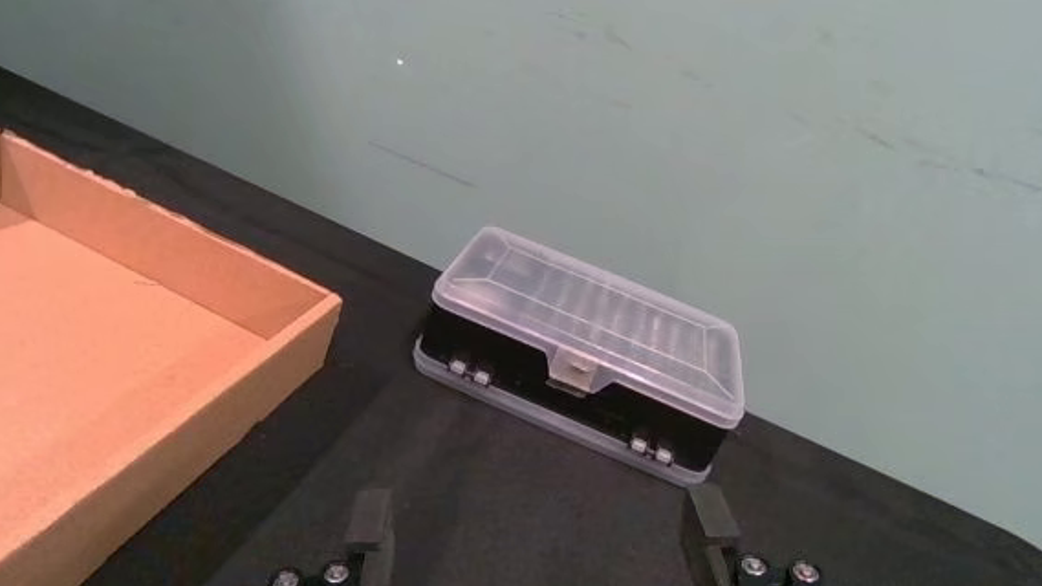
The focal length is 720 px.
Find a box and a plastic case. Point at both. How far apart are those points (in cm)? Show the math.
Box: at (92, 343), depth ≈ 30.1 cm
Plastic case: at (577, 348), depth ≈ 33.0 cm
Gap across the image ≈ 20.7 cm
Depth gap = 33.0 - 30.1 = 2.9 cm
Straight-line distance = √(gap across the image² + depth gap²) = √(20.7² + 2.9²) = 20.9 cm
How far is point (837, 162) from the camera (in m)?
0.59
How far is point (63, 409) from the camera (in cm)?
26.6
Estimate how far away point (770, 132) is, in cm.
60.4
